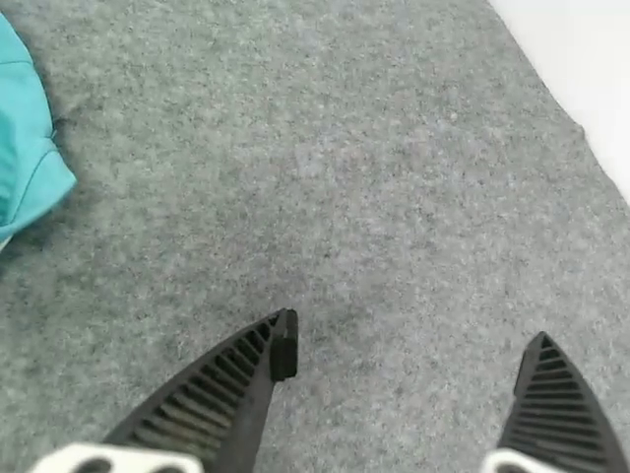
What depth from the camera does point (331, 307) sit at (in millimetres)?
226

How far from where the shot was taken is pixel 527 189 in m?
0.32

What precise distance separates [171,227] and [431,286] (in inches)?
5.70

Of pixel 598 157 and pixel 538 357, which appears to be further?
pixel 598 157

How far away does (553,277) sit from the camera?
0.29m

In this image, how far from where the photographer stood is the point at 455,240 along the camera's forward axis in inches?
10.83

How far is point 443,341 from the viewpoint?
0.791ft

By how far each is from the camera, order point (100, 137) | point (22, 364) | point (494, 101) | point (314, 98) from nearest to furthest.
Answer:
point (22, 364), point (100, 137), point (314, 98), point (494, 101)

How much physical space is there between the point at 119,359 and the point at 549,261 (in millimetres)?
262

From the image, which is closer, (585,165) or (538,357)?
(538,357)

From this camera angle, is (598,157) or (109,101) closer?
(109,101)

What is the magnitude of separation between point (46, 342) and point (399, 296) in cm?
16.6

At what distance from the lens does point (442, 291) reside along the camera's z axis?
0.26 metres

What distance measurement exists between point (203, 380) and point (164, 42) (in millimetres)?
231

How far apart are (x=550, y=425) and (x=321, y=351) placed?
0.448ft

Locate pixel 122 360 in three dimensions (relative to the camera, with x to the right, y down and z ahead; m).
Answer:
(-0.083, 0.051, 0.184)

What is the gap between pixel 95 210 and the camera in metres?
0.21

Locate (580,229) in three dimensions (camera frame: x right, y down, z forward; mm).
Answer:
(185, -6, 321)

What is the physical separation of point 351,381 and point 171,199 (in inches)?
4.94

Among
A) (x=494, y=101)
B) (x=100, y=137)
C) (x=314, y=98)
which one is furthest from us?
(x=494, y=101)

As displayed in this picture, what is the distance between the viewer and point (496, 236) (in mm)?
289

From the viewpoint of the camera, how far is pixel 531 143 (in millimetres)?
345

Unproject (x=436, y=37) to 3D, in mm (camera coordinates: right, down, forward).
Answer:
(92, -162, 363)
